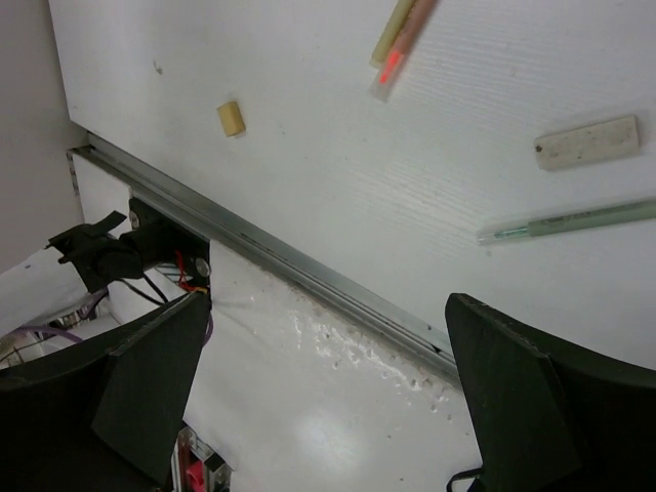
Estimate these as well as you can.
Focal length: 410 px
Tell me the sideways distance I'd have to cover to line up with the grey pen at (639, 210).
About 19.0 cm right, I think.
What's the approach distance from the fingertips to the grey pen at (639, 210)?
It's 9.4 cm.
